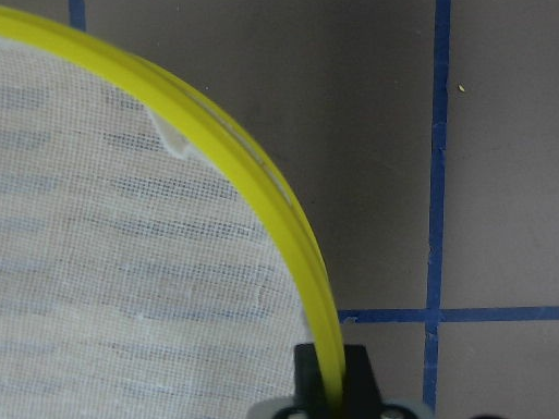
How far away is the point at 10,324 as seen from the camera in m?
0.171

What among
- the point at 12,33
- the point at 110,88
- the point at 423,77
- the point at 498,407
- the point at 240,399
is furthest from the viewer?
the point at 498,407

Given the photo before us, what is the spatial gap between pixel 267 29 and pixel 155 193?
0.652 ft

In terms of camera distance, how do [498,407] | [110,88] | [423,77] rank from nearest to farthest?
[110,88] → [423,77] → [498,407]

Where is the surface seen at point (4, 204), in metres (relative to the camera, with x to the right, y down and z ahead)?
(-0.087, -0.002, 0.163)

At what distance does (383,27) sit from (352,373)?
0.827 ft

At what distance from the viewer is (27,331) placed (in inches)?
6.77

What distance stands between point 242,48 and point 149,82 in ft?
0.710

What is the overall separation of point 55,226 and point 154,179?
1.43 inches

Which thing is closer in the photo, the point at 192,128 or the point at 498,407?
the point at 192,128

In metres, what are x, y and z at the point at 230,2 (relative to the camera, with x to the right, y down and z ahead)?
(-0.031, -0.132, 0.321)

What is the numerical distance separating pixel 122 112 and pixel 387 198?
228 millimetres

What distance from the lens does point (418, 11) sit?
0.323 meters

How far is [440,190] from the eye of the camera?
0.345 m

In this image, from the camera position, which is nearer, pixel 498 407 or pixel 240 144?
pixel 240 144

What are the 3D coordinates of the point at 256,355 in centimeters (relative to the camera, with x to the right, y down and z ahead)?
(-0.8, 4.9, 17.1)

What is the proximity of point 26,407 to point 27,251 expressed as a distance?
0.180 ft

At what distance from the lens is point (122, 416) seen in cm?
17.7

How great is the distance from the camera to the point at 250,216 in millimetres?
159

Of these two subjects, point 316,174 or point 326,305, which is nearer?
point 326,305

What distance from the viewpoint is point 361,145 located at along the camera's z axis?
339mm

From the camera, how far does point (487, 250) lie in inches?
13.91

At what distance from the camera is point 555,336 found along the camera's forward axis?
1.200ft
